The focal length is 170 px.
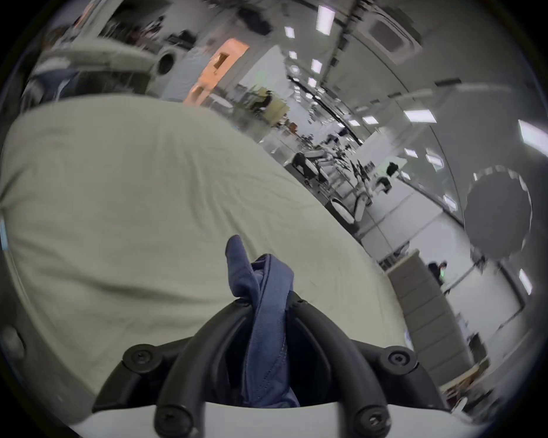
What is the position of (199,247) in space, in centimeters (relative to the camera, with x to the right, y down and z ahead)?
(-12.4, 4.7, 25.8)

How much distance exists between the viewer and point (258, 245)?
1.197ft

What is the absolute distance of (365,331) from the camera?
0.409 metres

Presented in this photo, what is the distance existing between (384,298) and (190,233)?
1.033 m

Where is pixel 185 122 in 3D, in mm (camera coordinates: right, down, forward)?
(-352, -388, 539)

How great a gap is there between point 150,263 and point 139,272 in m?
0.022

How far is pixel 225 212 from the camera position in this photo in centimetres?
36.6

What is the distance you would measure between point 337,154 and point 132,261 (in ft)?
13.809

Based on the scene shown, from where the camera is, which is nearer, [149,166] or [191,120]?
[149,166]

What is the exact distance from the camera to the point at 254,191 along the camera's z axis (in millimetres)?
529

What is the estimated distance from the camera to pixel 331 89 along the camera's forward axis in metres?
6.205

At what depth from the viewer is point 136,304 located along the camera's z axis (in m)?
0.134

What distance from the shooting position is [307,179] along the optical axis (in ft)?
12.576

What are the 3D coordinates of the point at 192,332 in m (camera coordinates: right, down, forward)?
(-0.101, 0.142, 0.162)

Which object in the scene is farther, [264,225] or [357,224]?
[357,224]

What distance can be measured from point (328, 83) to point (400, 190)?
21.341ft

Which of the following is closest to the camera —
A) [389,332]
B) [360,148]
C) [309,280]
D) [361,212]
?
[309,280]

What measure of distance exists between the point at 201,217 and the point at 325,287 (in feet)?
1.211

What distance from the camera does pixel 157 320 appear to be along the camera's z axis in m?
0.141

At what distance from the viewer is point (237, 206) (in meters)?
0.411

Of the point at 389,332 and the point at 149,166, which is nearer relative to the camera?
the point at 149,166

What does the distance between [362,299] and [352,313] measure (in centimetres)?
15.9

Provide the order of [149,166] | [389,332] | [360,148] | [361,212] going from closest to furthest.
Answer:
1. [149,166]
2. [389,332]
3. [361,212]
4. [360,148]
